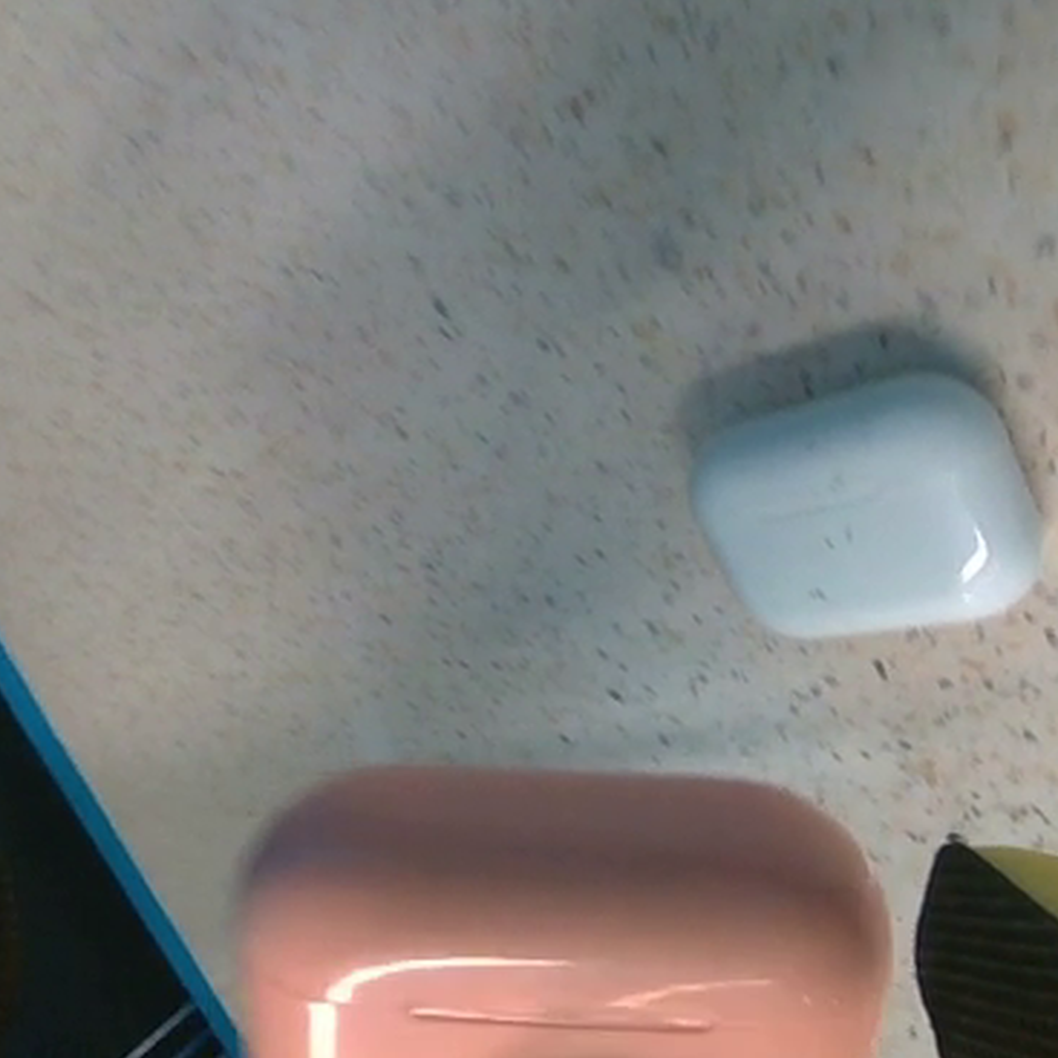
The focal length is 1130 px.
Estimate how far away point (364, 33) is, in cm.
24.5
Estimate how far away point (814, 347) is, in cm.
20.7
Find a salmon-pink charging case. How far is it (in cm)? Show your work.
Location: (479, 949)
Endpoints: (243, 967), (889, 967)
Size in pixels = 889 - 243 = 646 px
Real size ≈ 5.5 cm
Depth = focal length * real size / size in pixels = 1130 * 5.5 / 646 = 9.6 cm
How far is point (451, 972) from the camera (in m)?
0.094
